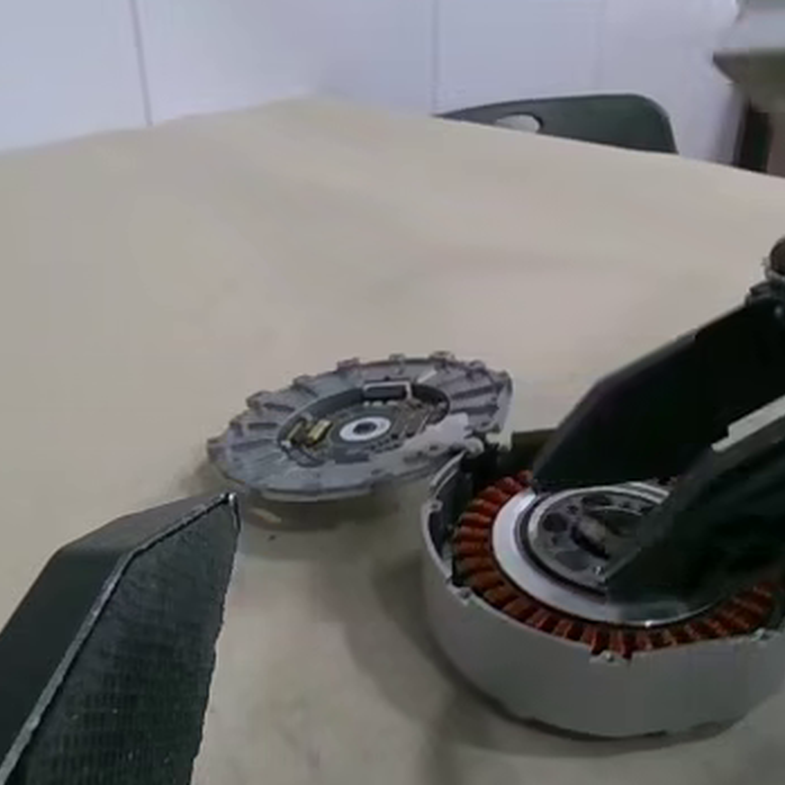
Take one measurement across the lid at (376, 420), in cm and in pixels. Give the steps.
Physical size ≈ 9.0 cm
Edge pixels: (219, 469), (509, 380)
Size in the image = √((509 − 219)² + (469 − 380)²) = 303 px
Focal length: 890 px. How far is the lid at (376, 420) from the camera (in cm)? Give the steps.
Depth = focal length × physical size / size in the image = 890 × 9.0 / 303 = 26.4 cm
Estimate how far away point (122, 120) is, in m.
0.704
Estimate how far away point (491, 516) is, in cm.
21.5
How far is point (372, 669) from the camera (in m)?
0.199
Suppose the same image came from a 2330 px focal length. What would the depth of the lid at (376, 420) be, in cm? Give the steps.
Depth = focal length × physical size / size in the image = 2330 × 9.0 / 303 = 69.2 cm
